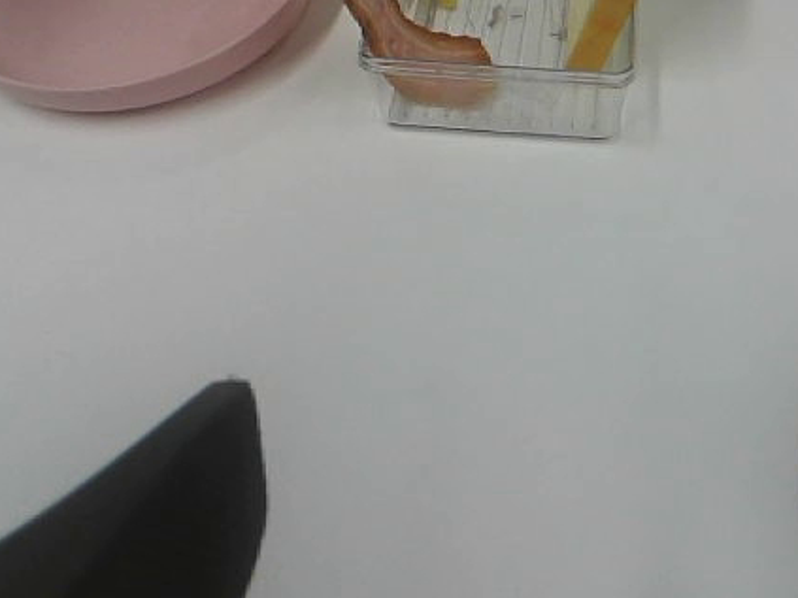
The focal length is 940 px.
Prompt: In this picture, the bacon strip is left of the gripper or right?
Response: left

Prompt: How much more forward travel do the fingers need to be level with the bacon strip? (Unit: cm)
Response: 35.2 cm

